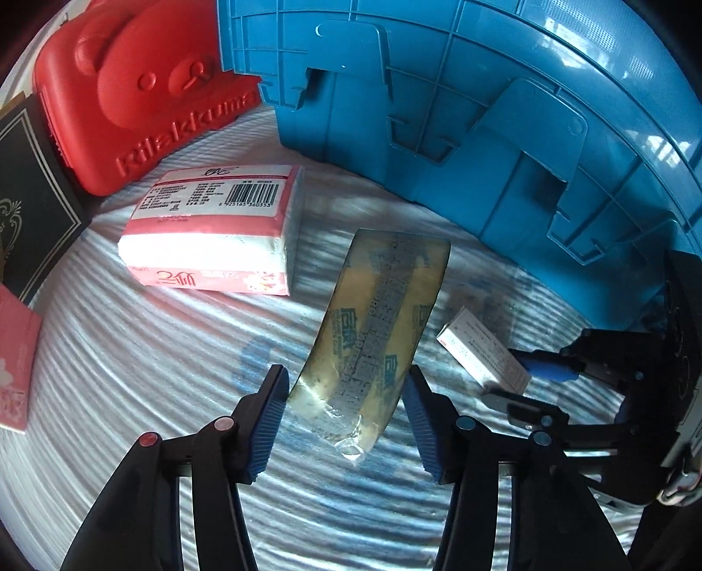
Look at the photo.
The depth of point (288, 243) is 149 mm.
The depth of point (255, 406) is 87 mm.
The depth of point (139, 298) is 163 mm.
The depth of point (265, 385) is 99 mm.
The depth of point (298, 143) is 252 mm.
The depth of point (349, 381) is 100 mm.
